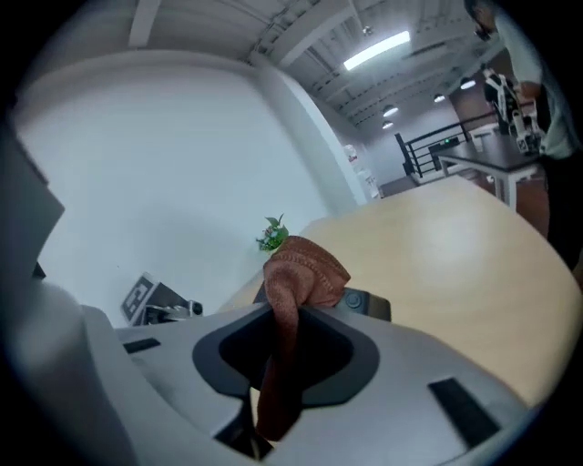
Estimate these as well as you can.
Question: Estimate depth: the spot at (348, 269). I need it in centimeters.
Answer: about 38.1 cm

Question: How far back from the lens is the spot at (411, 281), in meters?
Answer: about 0.227 m

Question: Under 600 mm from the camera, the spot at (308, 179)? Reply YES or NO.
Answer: NO

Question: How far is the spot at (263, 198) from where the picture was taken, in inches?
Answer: about 33.5 in

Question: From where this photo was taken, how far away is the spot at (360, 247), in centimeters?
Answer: about 45.0 cm

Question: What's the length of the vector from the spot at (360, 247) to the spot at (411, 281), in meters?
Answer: about 0.229 m

